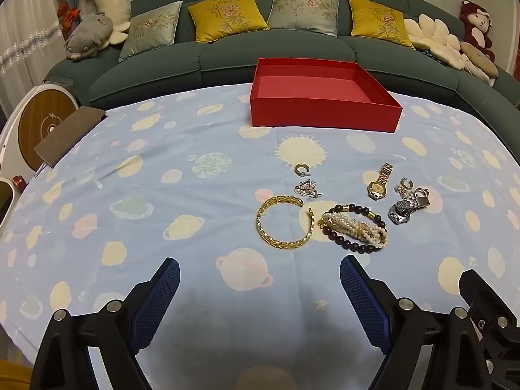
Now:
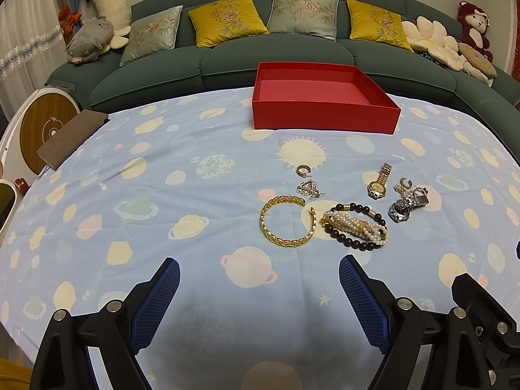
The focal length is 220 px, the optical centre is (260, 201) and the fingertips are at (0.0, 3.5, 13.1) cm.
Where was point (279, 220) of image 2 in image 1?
[276, 221]
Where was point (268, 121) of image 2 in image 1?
[267, 118]
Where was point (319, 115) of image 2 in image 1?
[321, 114]
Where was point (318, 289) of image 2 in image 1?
[315, 293]
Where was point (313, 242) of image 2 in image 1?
[311, 244]
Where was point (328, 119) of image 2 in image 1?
[328, 116]
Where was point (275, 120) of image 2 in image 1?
[273, 117]
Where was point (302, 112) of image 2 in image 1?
[304, 110]
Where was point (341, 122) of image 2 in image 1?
[342, 120]
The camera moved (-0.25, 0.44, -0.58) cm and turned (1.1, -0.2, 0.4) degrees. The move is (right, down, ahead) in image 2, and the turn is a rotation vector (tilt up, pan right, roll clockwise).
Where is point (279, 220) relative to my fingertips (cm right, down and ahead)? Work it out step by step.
In image 1: (276, 221)
Lens distortion: small
Corrected for the turn = (276, 221) rotated by (-1.1, 0.2, -0.4) degrees = (277, 225)
Parallax in y = 225 - 220 = 5 px, too small to triangulate
Depth: about 22.2 cm
Right of the camera = (x - centre x) * depth / focal length = (279 - 260) * 22.2 / 220 = 1.9 cm
Down from the camera = (y - centre y) * depth / focal length = (220 - 201) * 22.2 / 220 = 1.9 cm
Offset = (right, down, depth) - fingertips = (1.9, 1.9, 22.2) - (0.0, 3.5, 13.1) = (1.9, -1.6, 9.1) cm
Would closing now pinch that exact spot? no
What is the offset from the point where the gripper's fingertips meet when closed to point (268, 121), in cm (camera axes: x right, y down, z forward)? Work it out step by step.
In image 1: (267, 118)
Lens distortion: small
Corrected for the turn = (267, 118) rotated by (-1.1, 0.2, -0.4) degrees = (267, 123)
Parallax in y = 123 - 121 = 2 px, too small to triangulate
Depth: about 31.9 cm
Right of the camera: about 1.2 cm
Down from the camera: about -12.2 cm
Offset = (right, down, depth) - fingertips = (1.2, -12.2, 31.9) - (0.0, 3.5, 13.1) = (1.2, -15.7, 18.8) cm
Would closing now pinch that exact spot? no
